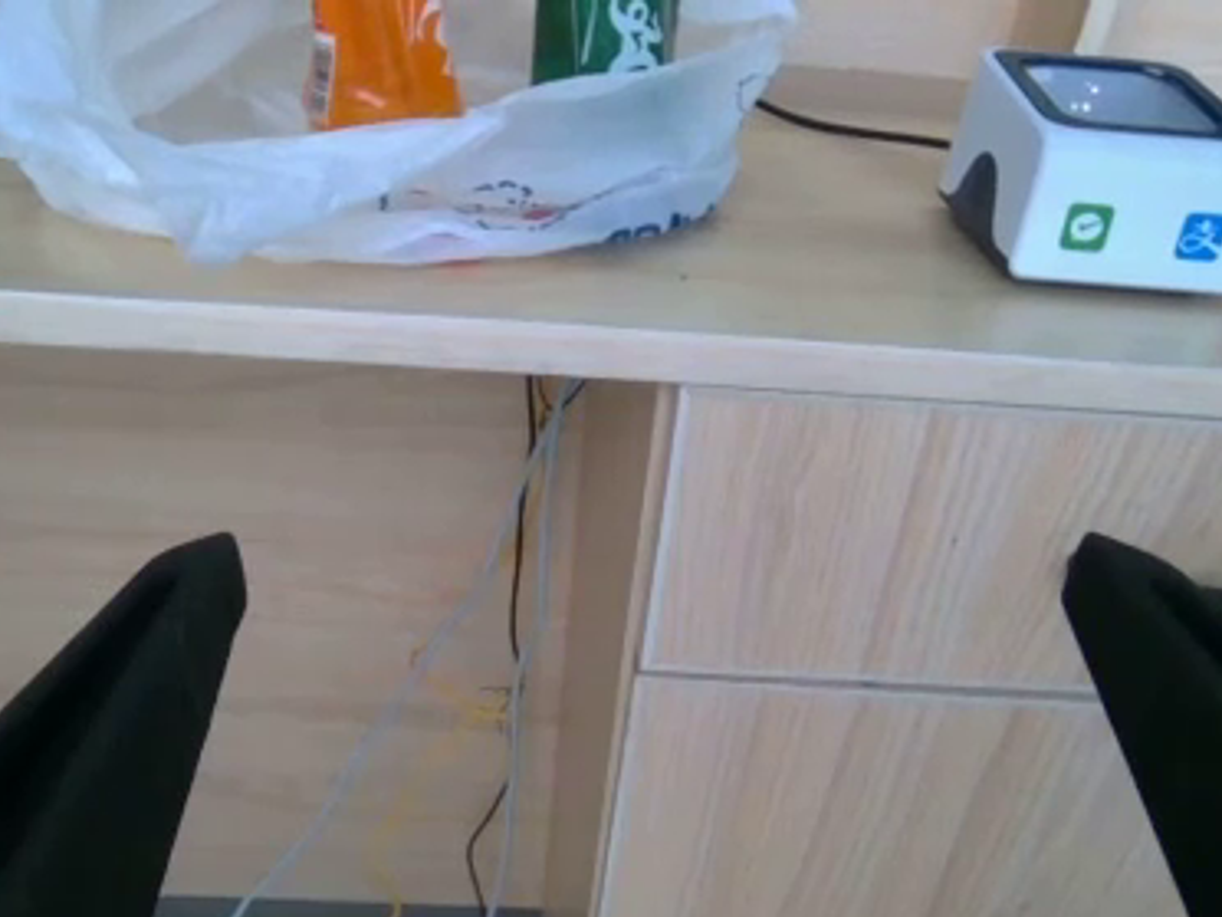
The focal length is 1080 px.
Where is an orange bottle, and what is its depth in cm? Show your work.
Position in the image: (382, 60)
Edge pixels: (313, 65), (451, 65)
Span in the image = 451 - 313 = 138 px
Real span ≈ 5.7 cm
Distance = focal length · real span / span in the image = 1080 · 5.7 / 138 = 44.6 cm
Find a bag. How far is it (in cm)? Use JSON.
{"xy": [119, 149], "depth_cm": 31.0}
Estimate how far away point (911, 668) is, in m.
0.458
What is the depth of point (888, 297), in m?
0.402
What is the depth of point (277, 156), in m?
0.329
